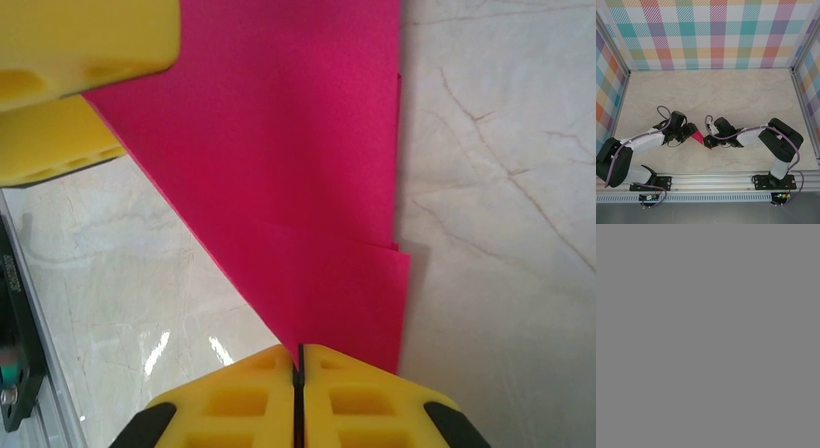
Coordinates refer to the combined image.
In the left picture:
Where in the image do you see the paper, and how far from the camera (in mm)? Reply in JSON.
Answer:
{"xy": [289, 168], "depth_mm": 105}

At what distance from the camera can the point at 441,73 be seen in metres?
0.087

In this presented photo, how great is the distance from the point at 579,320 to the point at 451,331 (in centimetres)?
2.3

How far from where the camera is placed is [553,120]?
0.072 metres

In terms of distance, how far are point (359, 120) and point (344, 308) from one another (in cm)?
4.9

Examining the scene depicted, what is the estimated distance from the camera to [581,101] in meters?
0.069

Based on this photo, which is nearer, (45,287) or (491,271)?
(491,271)

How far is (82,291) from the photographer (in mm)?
215

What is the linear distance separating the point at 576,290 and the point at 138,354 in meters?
0.167

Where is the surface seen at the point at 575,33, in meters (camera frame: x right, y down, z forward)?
(0.055, -0.037, 0.071)

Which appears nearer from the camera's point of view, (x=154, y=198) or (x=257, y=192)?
(x=257, y=192)

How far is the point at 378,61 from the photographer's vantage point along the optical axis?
0.095m

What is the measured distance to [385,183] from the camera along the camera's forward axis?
0.305 feet

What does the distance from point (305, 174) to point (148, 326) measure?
0.110 m

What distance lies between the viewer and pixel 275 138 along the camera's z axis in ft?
0.352

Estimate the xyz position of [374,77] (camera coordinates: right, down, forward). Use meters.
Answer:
(0.021, -0.039, 0.095)

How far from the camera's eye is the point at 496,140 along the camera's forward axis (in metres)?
0.078

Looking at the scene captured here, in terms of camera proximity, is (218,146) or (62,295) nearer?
(218,146)
